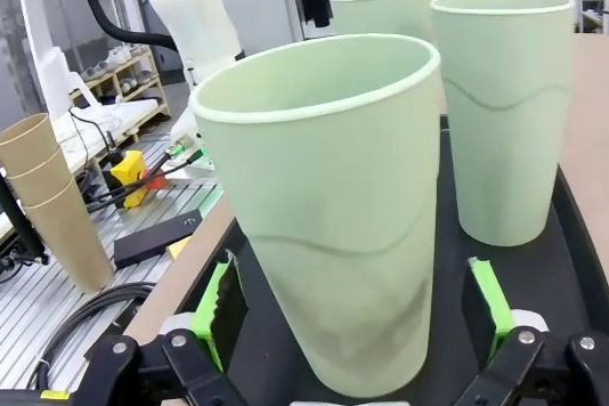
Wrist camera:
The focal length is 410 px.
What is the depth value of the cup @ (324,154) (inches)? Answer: 4.3
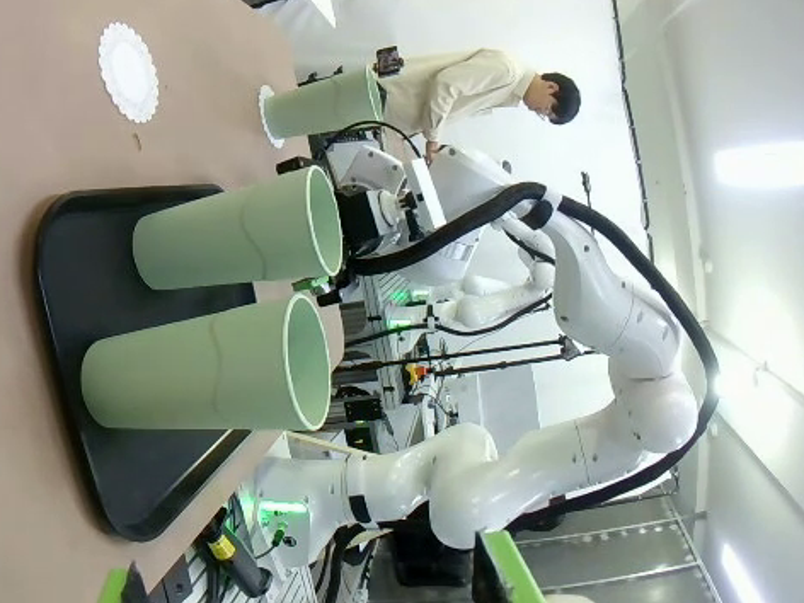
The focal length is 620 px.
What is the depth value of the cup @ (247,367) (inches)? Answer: 13.8
